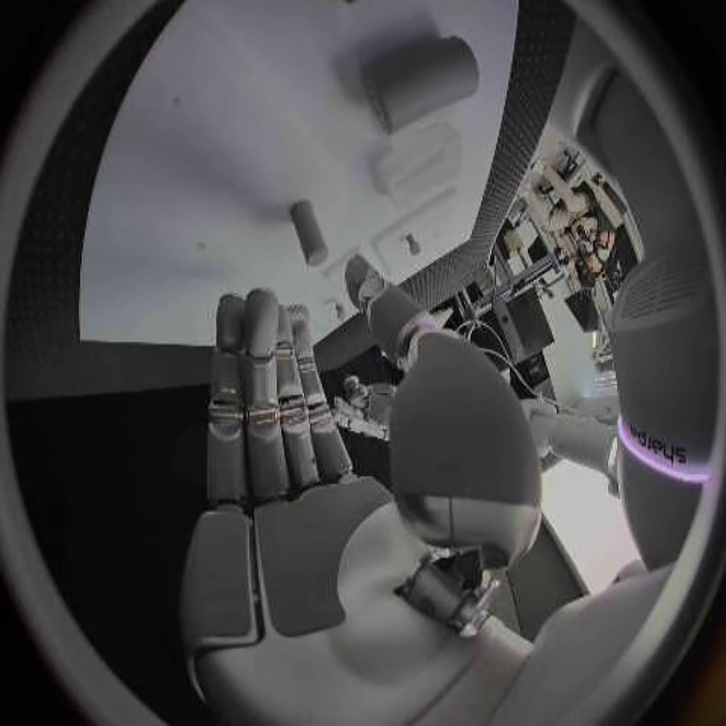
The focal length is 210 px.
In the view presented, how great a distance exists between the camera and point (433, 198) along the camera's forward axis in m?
0.18

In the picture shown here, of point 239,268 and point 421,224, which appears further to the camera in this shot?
point 421,224

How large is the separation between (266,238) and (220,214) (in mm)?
45

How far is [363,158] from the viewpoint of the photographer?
120 millimetres

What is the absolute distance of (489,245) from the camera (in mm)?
396

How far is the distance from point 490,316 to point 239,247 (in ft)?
4.53

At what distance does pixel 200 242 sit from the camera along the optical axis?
4.08 inches

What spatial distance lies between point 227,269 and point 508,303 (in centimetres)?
144.7

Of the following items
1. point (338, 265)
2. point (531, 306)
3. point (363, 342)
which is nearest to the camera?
point (338, 265)

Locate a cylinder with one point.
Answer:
[422,79]

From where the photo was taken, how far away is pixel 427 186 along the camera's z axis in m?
0.17

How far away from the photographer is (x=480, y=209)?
9.72 inches

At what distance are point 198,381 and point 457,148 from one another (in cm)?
43.6

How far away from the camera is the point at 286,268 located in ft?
0.61

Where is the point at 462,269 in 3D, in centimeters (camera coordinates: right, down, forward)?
(26.8, -19.0, 46.3)

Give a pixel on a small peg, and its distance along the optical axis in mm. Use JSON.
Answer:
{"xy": [309, 230], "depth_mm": 117}

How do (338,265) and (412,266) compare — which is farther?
(412,266)

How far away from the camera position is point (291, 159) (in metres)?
0.10

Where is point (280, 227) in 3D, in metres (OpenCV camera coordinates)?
(-0.061, -0.085, 0.140)
